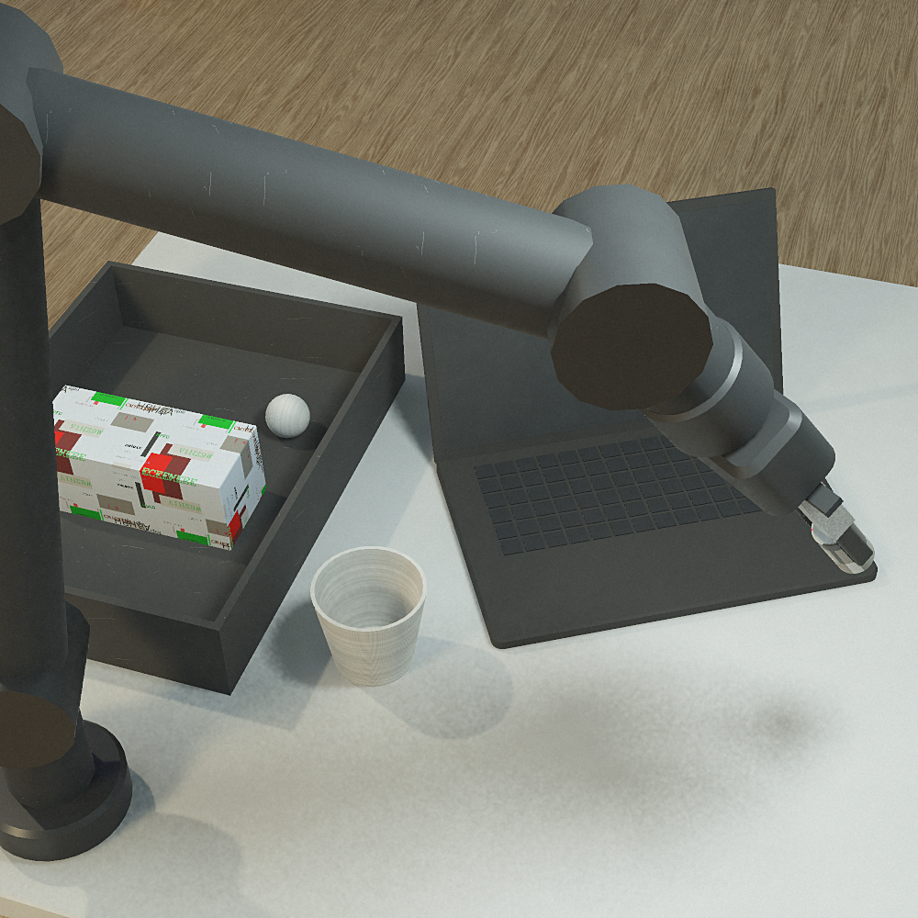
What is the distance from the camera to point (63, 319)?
1.451m

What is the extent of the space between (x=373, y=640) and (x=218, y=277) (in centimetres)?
58.5

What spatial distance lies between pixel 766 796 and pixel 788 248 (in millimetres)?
1862

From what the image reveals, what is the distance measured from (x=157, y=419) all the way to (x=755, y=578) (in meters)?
0.515

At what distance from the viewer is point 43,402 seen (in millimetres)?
882

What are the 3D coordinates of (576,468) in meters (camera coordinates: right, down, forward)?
(0.103, 0.008, 1.384)

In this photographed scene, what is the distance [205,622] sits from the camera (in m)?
1.174

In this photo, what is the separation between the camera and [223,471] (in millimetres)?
1291

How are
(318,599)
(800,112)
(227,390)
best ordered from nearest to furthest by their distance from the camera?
1. (318,599)
2. (227,390)
3. (800,112)

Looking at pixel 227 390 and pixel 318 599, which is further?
pixel 227 390

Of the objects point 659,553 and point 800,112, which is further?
point 800,112

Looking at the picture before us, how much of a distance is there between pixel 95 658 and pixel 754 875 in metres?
0.529

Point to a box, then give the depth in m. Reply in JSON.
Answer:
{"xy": [156, 466], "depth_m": 1.297}

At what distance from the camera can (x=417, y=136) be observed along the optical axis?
3161 millimetres

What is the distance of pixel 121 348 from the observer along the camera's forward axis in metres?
1.535

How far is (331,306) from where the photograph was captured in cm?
146.1

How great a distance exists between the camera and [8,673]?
1.004 metres

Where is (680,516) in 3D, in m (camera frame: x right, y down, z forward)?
(0.187, 0.048, 1.339)
